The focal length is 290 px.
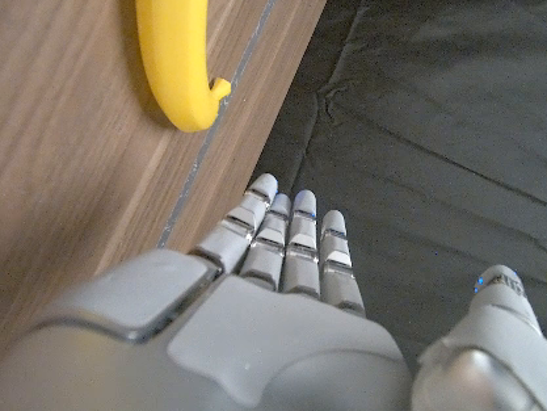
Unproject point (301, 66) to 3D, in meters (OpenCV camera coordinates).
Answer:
(0.065, -0.270, 0.634)

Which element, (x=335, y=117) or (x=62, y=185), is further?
(x=335, y=117)

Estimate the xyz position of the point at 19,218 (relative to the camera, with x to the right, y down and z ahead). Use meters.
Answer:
(-0.124, 0.007, 0.175)

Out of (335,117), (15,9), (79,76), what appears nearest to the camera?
(15,9)

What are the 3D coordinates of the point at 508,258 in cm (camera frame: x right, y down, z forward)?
(53.2, 10.9, 56.5)

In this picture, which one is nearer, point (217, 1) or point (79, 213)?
point (79, 213)

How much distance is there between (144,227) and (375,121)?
19.74 inches

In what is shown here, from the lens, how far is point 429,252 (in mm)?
580

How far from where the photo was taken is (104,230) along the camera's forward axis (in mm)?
242

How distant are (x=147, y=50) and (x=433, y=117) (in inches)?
23.74

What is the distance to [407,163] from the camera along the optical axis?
0.600 meters

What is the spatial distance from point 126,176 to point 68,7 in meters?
0.107

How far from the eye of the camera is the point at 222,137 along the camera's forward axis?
386 mm

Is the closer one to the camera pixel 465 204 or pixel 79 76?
pixel 79 76

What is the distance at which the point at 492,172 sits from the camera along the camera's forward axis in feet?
1.920

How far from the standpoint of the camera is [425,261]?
579 millimetres

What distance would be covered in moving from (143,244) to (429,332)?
22.39 inches

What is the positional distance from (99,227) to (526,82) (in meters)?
0.849

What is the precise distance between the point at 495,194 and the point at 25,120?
743 mm

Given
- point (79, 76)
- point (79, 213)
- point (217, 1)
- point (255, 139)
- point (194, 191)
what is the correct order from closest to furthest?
1. point (79, 76)
2. point (79, 213)
3. point (217, 1)
4. point (194, 191)
5. point (255, 139)

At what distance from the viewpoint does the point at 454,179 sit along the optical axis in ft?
1.935

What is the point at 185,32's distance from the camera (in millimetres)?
189

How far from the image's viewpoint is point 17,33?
142 mm
